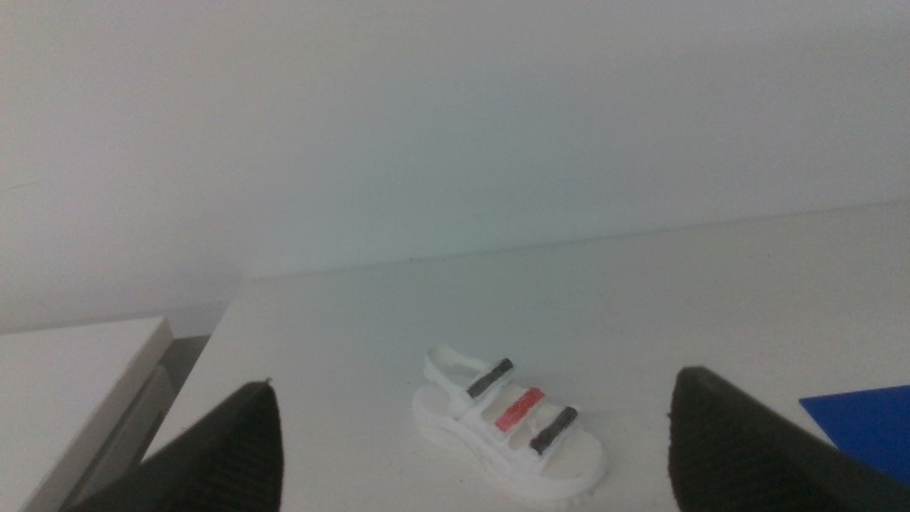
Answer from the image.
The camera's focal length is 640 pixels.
does the gripper need to shift left to line up with the shoe near (x=508, y=421)
True or false?
Answer: False.
